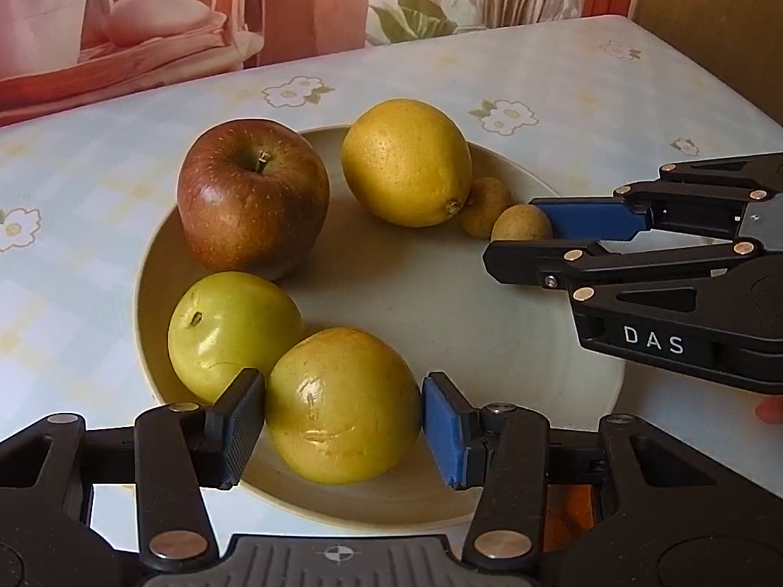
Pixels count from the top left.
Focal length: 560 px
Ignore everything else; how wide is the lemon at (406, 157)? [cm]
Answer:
5.7
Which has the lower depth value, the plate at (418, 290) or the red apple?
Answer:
red apple
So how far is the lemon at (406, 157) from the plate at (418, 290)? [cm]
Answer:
5.7
